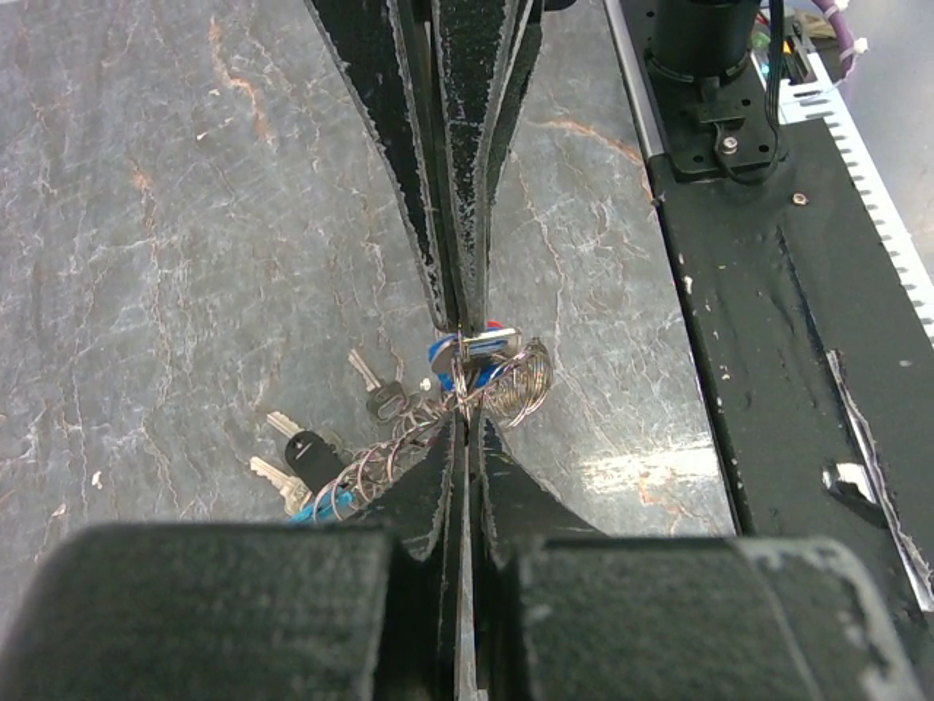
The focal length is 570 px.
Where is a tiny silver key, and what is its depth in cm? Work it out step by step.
Location: (294, 489)
Edge pixels: (266, 462), (302, 507)
Apparent span = sqrt((302 - 266)**2 + (507 - 462)**2) = 58 px
True span ~ 3.3 cm
Distance = focal length * true span / apparent span = 570 * 3.3 / 58 = 32.4 cm
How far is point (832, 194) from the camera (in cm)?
33.8
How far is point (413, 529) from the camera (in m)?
0.08
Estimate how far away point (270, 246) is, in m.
0.39
